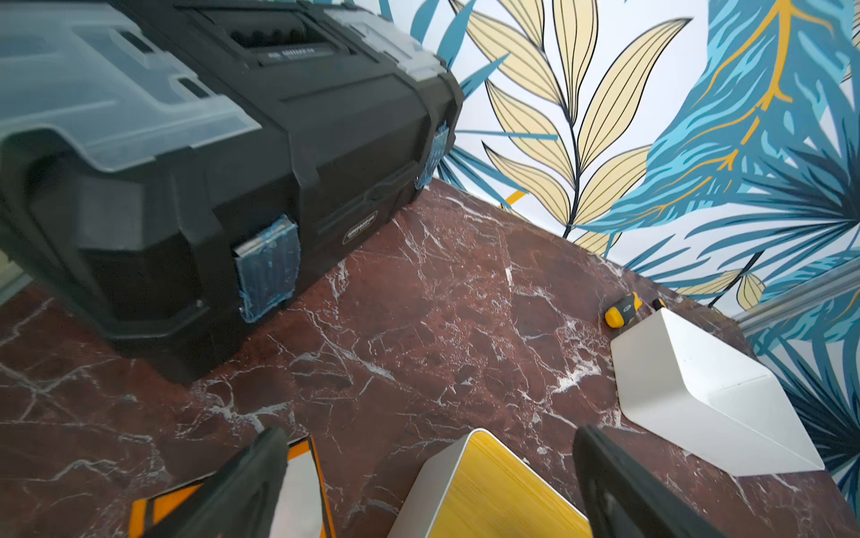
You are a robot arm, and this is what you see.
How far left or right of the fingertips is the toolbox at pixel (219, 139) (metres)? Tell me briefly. About 0.116 metres left.
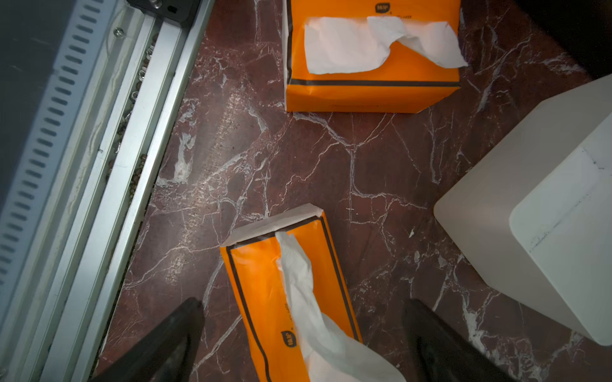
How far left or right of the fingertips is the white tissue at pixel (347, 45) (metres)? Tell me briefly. About 0.036 metres right.
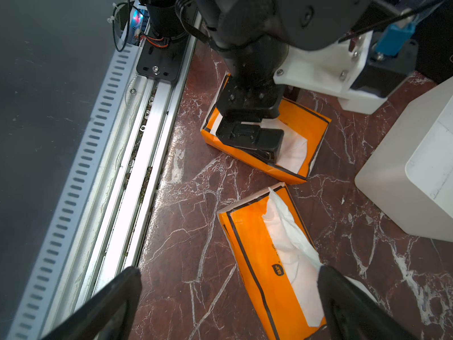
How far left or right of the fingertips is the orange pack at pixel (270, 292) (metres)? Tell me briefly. About 0.047 metres right.
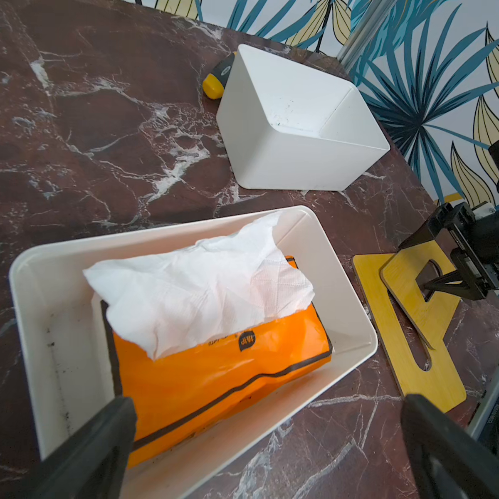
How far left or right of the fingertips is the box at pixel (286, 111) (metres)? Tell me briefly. About 0.030 metres right.
